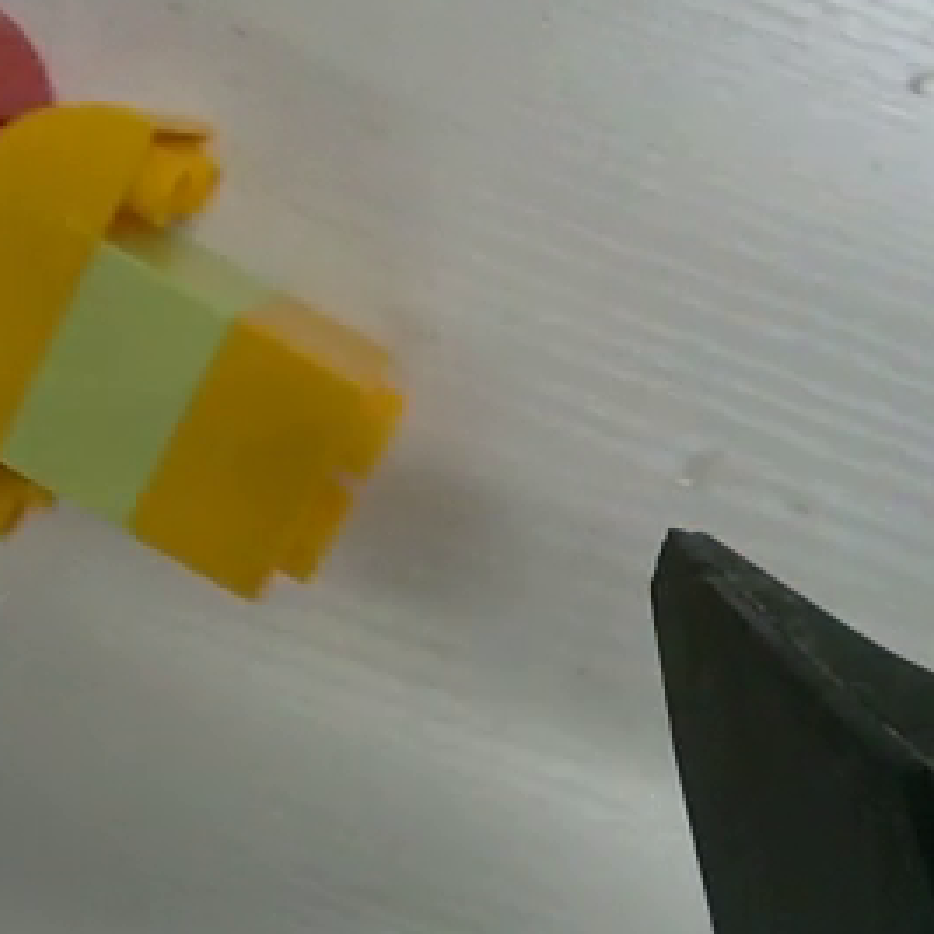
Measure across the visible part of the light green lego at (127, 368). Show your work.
True size ~ 1.8 cm
Edge pixels: (62, 328), (186, 406)
Size in pixels = sqrt((186 - 62)**2 + (406 - 328)**2) = 146 px
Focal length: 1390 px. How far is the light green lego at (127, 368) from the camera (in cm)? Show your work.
Distance = focal length * true size / size in pixels = 1390 * 1.8 / 146 = 17.1 cm
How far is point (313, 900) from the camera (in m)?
0.21
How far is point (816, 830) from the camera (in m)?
0.10
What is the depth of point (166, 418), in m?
0.17
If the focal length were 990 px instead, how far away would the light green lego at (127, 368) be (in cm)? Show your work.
Distance = focal length * true size / size in pixels = 990 * 1.8 / 146 = 12.2 cm
